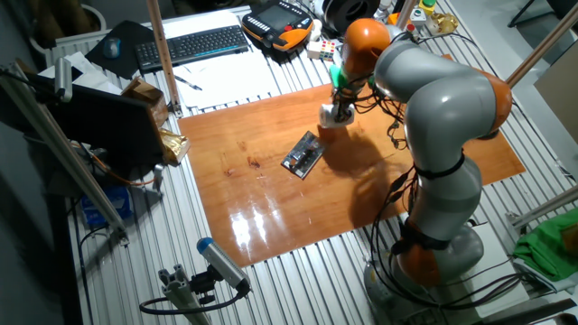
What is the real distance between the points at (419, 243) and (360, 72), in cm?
50.0
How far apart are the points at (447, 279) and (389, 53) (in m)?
0.546
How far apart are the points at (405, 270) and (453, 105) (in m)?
0.419
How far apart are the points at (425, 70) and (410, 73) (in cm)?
3.3
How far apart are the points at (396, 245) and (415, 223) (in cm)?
9.0
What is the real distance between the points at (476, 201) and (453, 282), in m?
0.213
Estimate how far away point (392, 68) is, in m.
0.938
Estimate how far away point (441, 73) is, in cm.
88.3
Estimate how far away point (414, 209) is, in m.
0.958
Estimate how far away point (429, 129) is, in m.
0.781
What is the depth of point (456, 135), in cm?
78.6
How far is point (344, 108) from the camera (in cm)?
136.4
